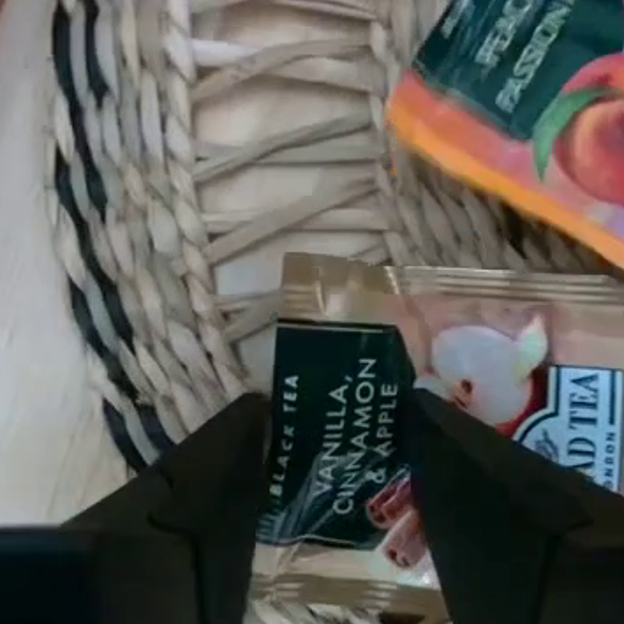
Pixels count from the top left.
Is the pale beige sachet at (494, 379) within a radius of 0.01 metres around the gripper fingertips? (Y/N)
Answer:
N
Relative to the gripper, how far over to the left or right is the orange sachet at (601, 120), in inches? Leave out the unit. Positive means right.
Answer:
1.6
